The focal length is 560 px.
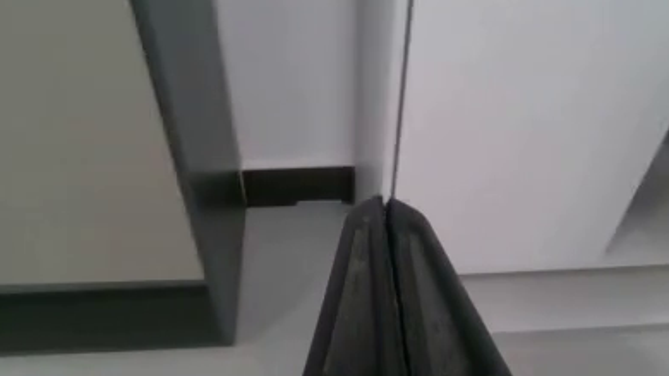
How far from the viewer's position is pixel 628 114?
44.1 centimetres

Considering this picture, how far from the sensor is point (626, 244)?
57.9 centimetres

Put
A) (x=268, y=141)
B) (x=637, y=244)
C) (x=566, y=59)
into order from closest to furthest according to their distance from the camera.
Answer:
(x=566, y=59) < (x=637, y=244) < (x=268, y=141)

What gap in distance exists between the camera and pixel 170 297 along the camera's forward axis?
0.65 meters

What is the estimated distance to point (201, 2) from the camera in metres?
0.55

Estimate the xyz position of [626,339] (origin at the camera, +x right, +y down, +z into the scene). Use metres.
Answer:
(0.349, 0.180, 0.646)

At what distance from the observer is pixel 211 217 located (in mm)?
553

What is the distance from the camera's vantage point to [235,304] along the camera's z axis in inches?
25.97

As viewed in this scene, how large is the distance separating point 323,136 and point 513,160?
323 mm

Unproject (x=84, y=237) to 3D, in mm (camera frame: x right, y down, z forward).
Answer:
(-223, 45, 498)

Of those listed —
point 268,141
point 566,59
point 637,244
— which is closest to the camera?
point 566,59

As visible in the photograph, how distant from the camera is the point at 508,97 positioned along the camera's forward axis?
1.393ft

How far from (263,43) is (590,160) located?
14.80 inches

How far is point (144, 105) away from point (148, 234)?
0.14 m

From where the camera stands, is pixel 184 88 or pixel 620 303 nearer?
pixel 184 88

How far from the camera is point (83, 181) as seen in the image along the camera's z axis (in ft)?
1.49

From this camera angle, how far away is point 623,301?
642 mm

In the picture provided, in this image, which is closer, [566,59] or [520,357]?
[566,59]

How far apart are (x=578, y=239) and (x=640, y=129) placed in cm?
12.9

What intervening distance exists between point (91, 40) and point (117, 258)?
0.22m

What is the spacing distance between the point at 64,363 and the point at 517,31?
0.57 meters

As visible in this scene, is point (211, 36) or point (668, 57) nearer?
point (668, 57)

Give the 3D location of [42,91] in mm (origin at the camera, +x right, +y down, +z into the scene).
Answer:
(-206, -67, 401)
